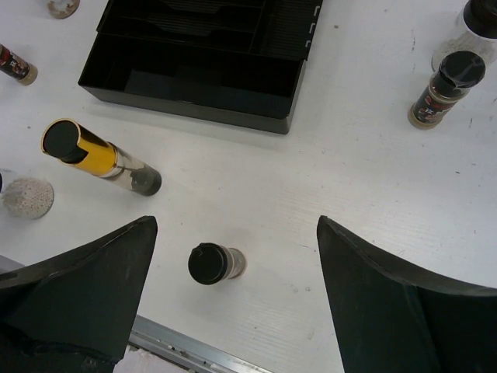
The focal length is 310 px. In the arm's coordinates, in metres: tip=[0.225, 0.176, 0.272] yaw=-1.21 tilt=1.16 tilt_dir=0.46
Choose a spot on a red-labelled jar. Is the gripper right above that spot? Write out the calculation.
Red-labelled jar: pixel (443, 92)
Spot straight below the gripper: (284, 255)
Offset right in the picture ≈ 0.178 m
Offset up in the picture ≈ 0.163 m
Picture right, in the arm's axes = (cos(yaw), sin(yaw)) = (cos(-1.21), sin(-1.21)) = (0.353, -0.936)
Picture up, in the arm's axes = (-sin(yaw), cos(yaw)) = (0.936, 0.353)
Move = offset right · picture right + offset up · picture up = 0.178 · (0.353, -0.936) + 0.163 · (0.936, 0.353) = (0.215, -0.109) m
Goal = tip + move = (0.225, 0.176) + (0.215, -0.109) = (0.440, 0.067) m
Length of the move = √(0.215² + (-0.109)²) = 0.241 m
Lined up (within 0.02 m)? 0.241 ≥ 0.02, so no
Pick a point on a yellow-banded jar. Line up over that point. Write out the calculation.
Yellow-banded jar: pixel (96, 158)
Spot straight below the gripper: (284, 255)
Offset right in the picture ≈ -0.177 m
Offset up in the picture ≈ 0.089 m
Picture right, in the arm's axes = (cos(yaw), sin(yaw)) = (cos(-1.21), sin(-1.21)) = (0.353, -0.936)
Picture up, in the arm's axes = (-sin(yaw), cos(yaw)) = (0.936, 0.353)
Move = offset right · picture right + offset up · picture up = -0.177 · (0.353, -0.936) + 0.089 · (0.936, 0.353) = (0.021, 0.197) m
Goal = tip + move = (0.225, 0.176) + (0.021, 0.197) = (0.246, 0.373) m
Length of the move = √(0.021² + 0.197²) = 0.198 m
Lined up before moving (within 0.02 m)? 0.198 ≥ 0.02, so no
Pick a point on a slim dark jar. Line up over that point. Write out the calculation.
Slim dark jar: pixel (209, 264)
Spot straight below the gripper: (284, 255)
Offset right in the picture ≈ -0.065 m
Offset up in the picture ≈ -0.015 m
Picture right, in the arm's axes = (cos(yaw), sin(yaw)) = (cos(-1.21), sin(-1.21)) = (0.353, -0.936)
Picture up, in the arm's axes = (-sin(yaw), cos(yaw)) = (0.936, 0.353)
Move = offset right · picture right + offset up · picture up = -0.065 · (0.353, -0.936) + (-0.015) · (0.936, 0.353) = (-0.037, 0.056) m
Goal = tip + move = (0.225, 0.176) + (-0.037, 0.056) = (0.188, 0.232) m
Length of the move = √((-0.037)² + 0.056²) = 0.067 m
Lined up before moving (within 0.02 m)? 0.067 ≥ 0.02, so no
